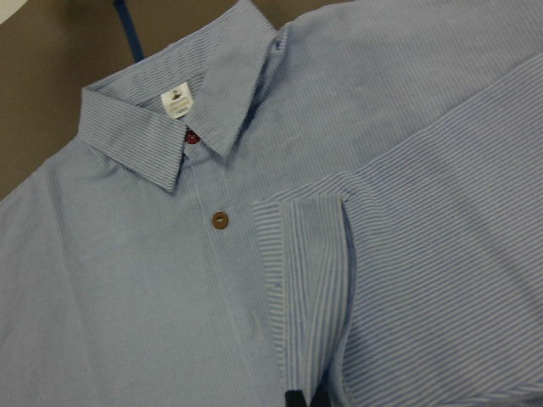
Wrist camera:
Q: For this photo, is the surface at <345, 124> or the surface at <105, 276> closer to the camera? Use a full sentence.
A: From the camera's viewpoint, the closer of the surface at <345, 124> and the surface at <105, 276> is the surface at <345, 124>.
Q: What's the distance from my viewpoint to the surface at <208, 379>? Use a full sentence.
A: Looking through the camera, the surface at <208, 379> is about 11.2 in away.
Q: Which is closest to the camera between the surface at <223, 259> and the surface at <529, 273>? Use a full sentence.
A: From the camera's viewpoint, the closer of the surface at <223, 259> and the surface at <529, 273> is the surface at <529, 273>.
